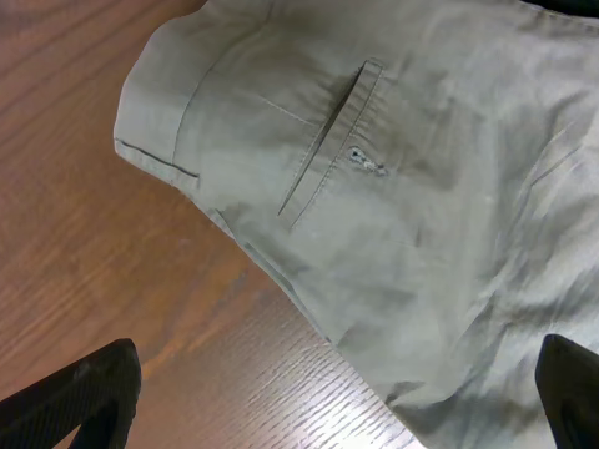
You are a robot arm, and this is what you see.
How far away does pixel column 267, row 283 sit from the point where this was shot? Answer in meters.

Roughly 0.288m from the viewpoint.

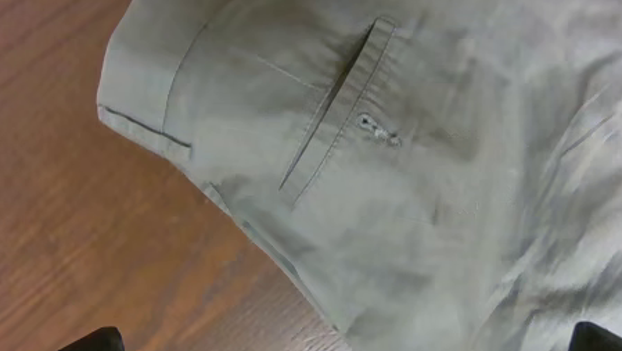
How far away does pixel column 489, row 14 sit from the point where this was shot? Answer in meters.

Roughly 0.222m from the viewpoint.

